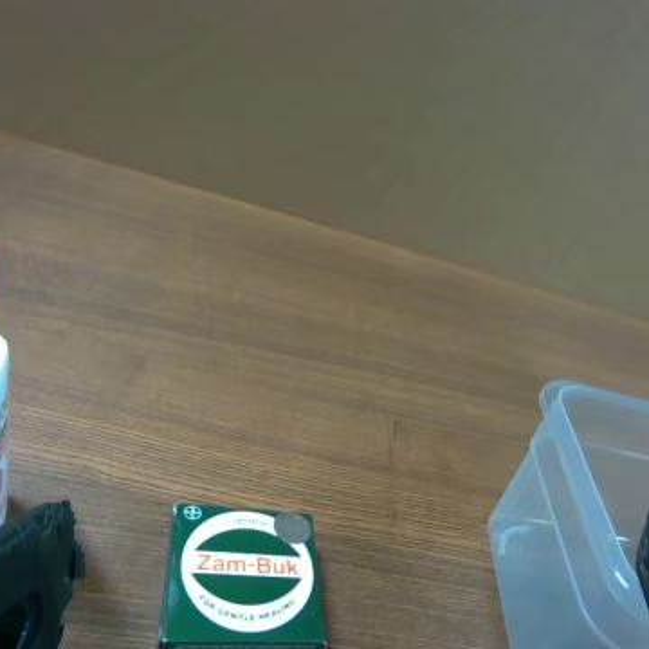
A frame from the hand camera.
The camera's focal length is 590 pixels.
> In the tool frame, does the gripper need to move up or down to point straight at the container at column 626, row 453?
Down
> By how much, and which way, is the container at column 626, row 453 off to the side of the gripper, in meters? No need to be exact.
0.14 m right
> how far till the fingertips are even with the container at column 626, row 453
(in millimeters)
Around 184 mm
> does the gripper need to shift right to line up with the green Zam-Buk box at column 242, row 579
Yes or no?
No
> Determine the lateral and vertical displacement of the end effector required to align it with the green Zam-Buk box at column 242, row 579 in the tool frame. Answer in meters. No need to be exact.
0.05 m left, 0.13 m down
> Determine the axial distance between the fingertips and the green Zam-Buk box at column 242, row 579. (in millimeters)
Around 97 mm
